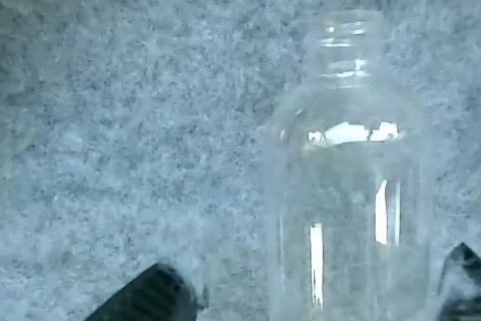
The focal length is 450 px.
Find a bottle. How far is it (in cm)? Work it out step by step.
Location: (348, 184)
Opposite edges: (267, 220), (429, 216)
Size in the image = √((429 - 267)² + (220 - 216)²) = 162 px
True size ≈ 5.0 cm
Depth = focal length · true size / size in the image = 450 · 5.0 / 162 = 13.9 cm
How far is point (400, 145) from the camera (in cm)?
13.6
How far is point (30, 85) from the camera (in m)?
0.14
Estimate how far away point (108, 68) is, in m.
0.14
